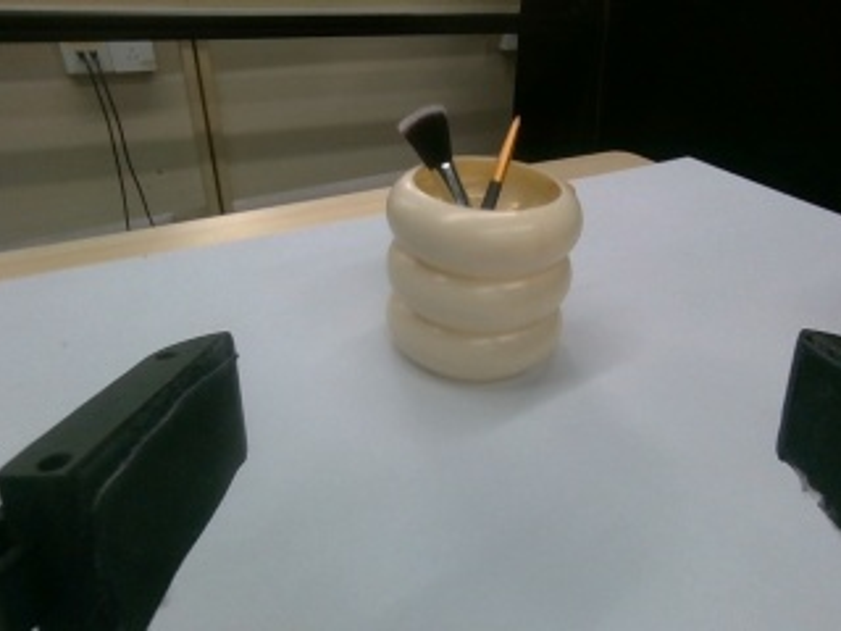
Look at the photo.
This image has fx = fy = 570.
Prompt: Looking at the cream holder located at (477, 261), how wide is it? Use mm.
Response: around 95 mm

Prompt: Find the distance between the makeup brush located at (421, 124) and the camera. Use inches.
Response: around 11.7 in

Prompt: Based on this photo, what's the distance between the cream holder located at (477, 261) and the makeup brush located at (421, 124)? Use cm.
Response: around 8.4 cm

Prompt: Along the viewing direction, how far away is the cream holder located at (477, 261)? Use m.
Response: around 0.269 m

